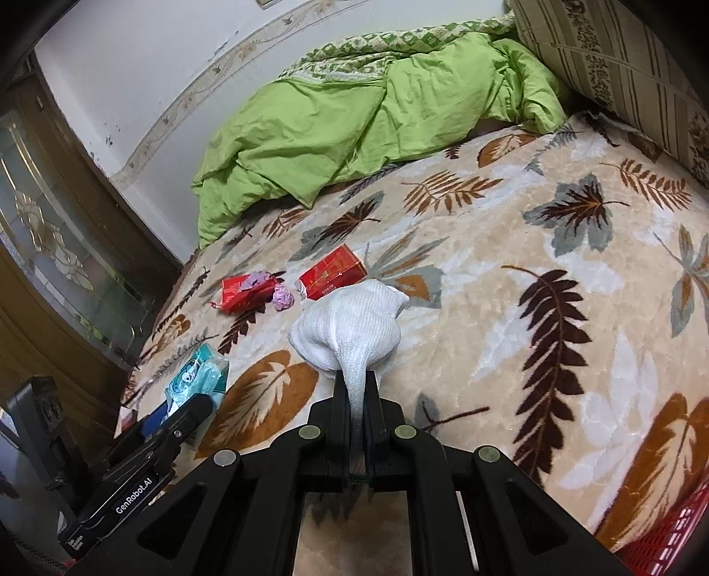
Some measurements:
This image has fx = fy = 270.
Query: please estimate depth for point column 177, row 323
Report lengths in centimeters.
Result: 52.2
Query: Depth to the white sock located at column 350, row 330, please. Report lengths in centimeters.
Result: 10.8
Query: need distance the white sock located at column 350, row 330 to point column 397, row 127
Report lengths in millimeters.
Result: 568
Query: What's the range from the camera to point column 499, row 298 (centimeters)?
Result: 21.0
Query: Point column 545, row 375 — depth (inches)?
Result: 5.8
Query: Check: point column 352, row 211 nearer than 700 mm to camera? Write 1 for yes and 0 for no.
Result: 1
